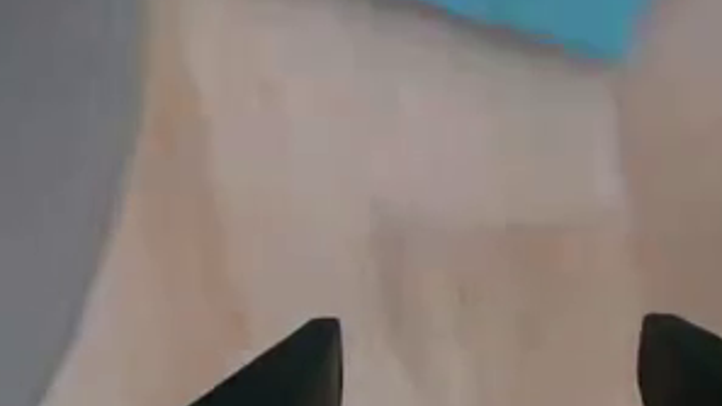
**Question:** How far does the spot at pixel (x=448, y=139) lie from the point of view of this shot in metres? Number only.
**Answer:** 0.168

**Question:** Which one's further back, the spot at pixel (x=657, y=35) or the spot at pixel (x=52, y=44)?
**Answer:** spot at pixel (x=52, y=44)

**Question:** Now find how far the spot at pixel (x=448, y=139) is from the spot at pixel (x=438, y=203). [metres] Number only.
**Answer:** 0.014

